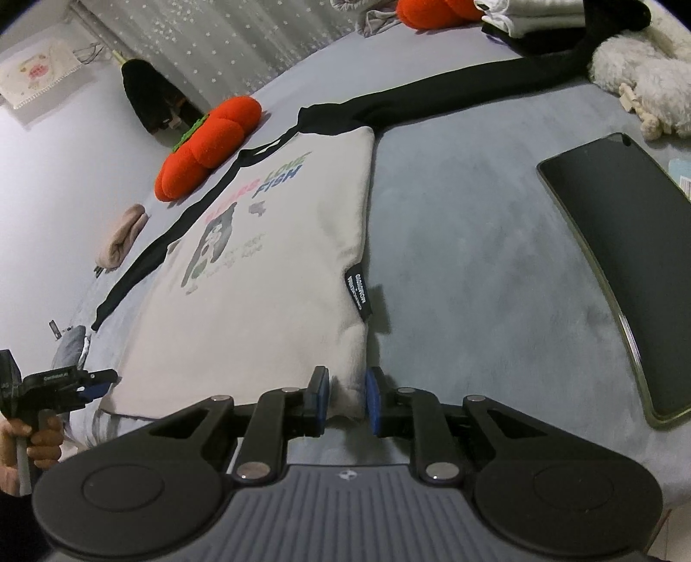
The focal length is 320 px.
Taking the spot at column 424, row 253 as the reference, how far behind it is the spot at column 463, row 122 in depth, in inches? Depth difference is 2.1 inches.
Taking the spot at column 197, row 133 as the reference, how far behind it is the spot at column 165, row 125 in depth, in inches? Depth difference is 61.2 inches.
Taking the spot at column 435, row 406 as the reference, how far behind it is the spot at column 154, row 94 in depth, in inches? Depth difference is 73.4 inches.
Is the spot at column 375, row 290 nearer than 13 inches to the camera or not? Yes.
what is distance between the spot at column 375, row 290 and the spot at column 463, row 122
[inches] approx 7.1 inches
